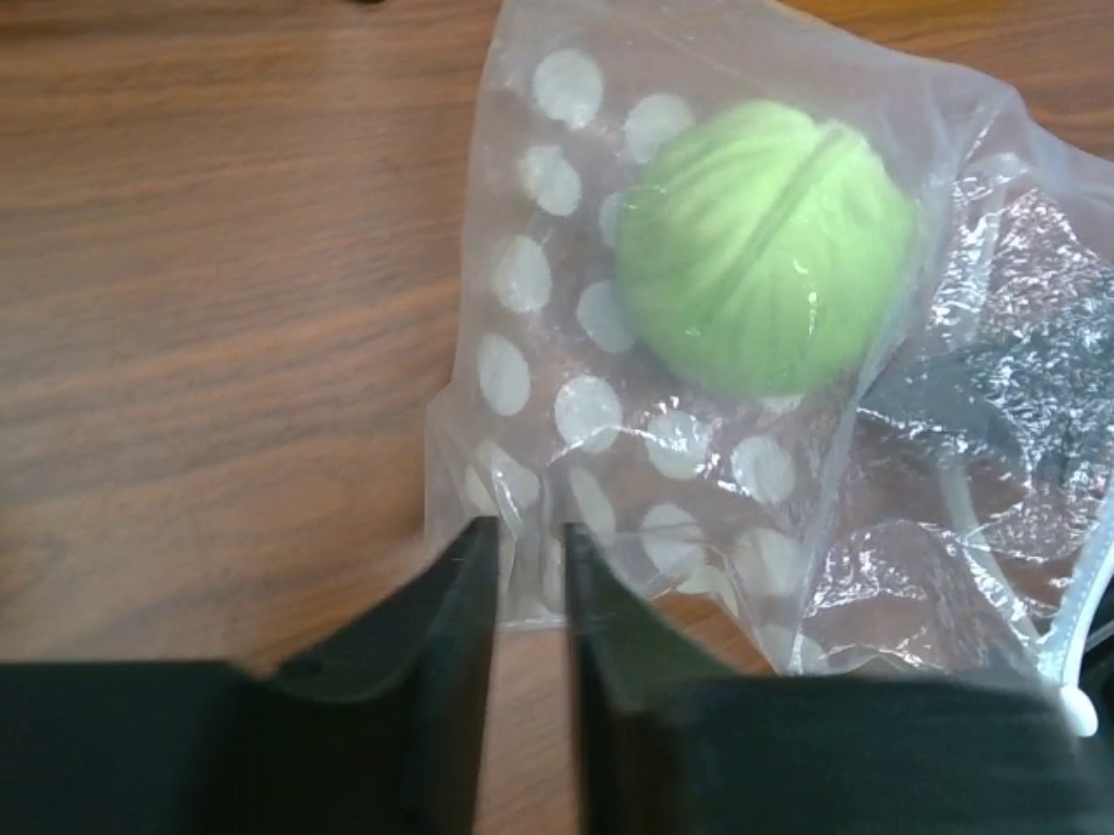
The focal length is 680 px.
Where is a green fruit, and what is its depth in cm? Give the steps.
Location: (763, 239)
Endpoints: (714, 391), (802, 114)
Size in pixels = √((802 − 714)² + (391 − 114)²) = 291 px
Actual size ≈ 10.0 cm
Depth = focal length × actual size ÷ size in pixels = 680 × 10.0 ÷ 291 = 23.4 cm
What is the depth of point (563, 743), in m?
0.250
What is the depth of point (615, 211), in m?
0.251
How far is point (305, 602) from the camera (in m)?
0.220
